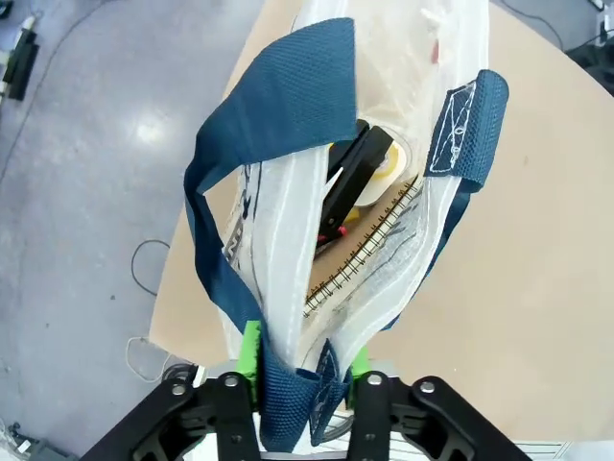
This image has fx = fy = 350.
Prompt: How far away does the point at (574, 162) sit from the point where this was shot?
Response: 0.39 m.

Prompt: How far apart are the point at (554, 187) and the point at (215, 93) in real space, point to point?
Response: 1.26 m.

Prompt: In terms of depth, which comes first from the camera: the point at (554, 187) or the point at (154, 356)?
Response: The point at (554, 187).

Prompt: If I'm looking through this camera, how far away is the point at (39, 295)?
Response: 1.46 m.

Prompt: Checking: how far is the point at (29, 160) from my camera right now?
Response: 1.33 m.

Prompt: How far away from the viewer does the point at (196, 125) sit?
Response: 1.29 m.

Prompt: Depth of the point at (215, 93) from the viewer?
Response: 1.27 m.

